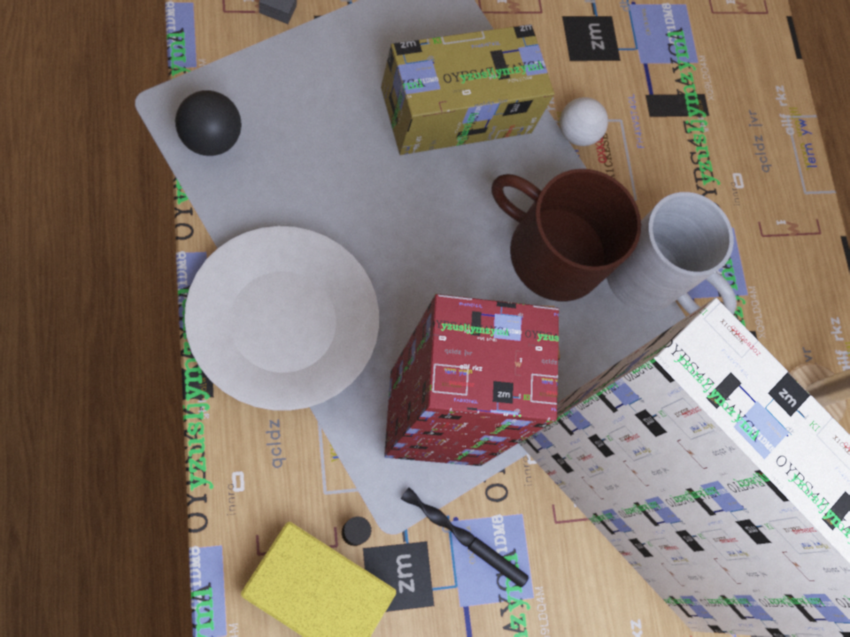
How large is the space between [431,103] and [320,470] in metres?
0.300

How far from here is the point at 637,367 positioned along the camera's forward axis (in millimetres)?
514

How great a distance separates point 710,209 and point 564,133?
0.492ft

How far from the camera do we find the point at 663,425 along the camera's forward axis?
536 millimetres

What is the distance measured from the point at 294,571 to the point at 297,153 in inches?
13.45

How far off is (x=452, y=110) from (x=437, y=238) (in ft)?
0.352

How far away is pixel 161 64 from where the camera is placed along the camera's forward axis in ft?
5.507

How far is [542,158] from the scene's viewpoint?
0.829 meters

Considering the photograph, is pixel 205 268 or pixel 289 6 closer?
pixel 205 268

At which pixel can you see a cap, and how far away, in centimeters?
(356, 531), 68.5 centimeters

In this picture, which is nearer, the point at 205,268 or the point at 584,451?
the point at 584,451

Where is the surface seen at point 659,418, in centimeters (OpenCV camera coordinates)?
(13.2, 5.7, 53.4)

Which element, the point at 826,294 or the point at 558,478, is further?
the point at 826,294

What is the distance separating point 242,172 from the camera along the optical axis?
30.64 inches

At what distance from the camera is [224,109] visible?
73.9 centimetres

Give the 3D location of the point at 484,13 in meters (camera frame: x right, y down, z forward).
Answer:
(0.055, -0.279, 0.863)

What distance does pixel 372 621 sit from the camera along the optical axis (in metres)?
0.663

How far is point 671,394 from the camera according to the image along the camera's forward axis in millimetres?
504
